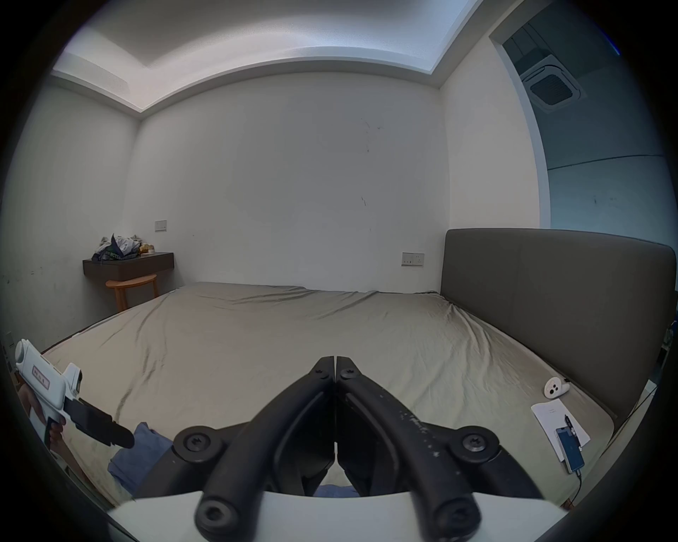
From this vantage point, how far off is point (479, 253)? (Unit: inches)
Roughly 37.6 inches.

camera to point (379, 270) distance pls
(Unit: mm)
Roughly 1437 millimetres.

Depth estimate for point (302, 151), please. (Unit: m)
Roughly 1.281 metres.

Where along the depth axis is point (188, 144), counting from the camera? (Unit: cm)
Roughly 121.3 centimetres.

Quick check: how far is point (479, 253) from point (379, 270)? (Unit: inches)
Roughly 27.8 inches.

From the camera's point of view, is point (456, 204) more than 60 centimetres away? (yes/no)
Yes.

